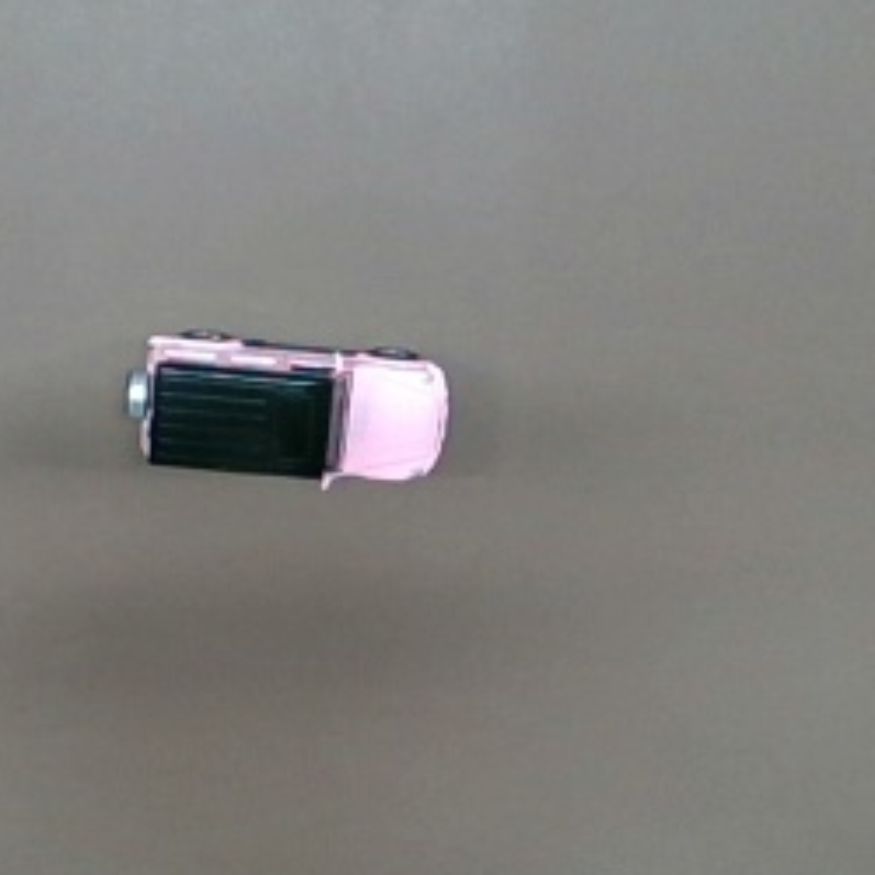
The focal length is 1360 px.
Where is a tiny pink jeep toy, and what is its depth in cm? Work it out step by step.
Pixel: (225, 400)
Opposite edges: (126, 394), (446, 424)
Size in pixels = √((446 − 126)² + (424 − 394)²) = 321 px
Real size ≈ 13.1 cm
Depth = focal length × real size ÷ size in pixels = 1360 × 13.1 ÷ 321 = 55.5 cm
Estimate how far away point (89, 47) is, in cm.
55.5
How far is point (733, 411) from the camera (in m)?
0.584
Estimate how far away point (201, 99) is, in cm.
55.9
